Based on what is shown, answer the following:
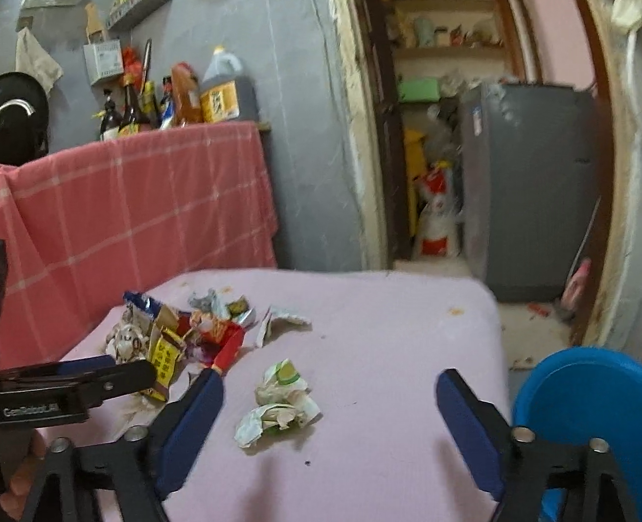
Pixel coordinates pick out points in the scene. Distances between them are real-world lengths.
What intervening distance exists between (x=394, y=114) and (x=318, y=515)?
1532 millimetres

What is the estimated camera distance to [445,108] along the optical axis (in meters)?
1.359

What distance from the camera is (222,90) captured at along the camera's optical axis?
0.636 m

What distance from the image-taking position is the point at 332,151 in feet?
2.306

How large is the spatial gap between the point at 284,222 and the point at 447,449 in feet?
2.432

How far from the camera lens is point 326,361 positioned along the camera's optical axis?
216mm

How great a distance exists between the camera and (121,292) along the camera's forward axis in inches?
15.02

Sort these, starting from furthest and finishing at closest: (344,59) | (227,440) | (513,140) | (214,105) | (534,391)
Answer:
(513,140) → (214,105) → (344,59) → (534,391) → (227,440)

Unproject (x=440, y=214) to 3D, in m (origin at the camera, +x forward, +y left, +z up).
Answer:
(1.510, -0.635, 0.256)

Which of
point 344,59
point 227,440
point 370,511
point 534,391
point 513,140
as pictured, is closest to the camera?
point 370,511

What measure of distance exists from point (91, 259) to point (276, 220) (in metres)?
0.490

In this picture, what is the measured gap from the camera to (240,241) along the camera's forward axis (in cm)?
63.7

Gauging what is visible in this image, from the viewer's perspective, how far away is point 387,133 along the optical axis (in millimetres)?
1369

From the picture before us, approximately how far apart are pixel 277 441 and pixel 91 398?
0.109 meters

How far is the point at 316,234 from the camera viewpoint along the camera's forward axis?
0.804 meters

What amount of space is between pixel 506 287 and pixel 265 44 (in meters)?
1.164

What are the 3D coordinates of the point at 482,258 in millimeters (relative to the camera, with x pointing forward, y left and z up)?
(1076, -641, 22)

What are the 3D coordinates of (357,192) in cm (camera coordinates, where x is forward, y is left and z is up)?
(72.9, -9.0, 16.9)

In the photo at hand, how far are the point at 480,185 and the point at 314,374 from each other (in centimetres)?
110.5

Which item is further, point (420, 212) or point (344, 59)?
point (420, 212)

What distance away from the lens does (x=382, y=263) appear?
80.9 cm

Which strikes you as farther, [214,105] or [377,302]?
[214,105]

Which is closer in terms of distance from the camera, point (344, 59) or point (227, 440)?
point (227, 440)
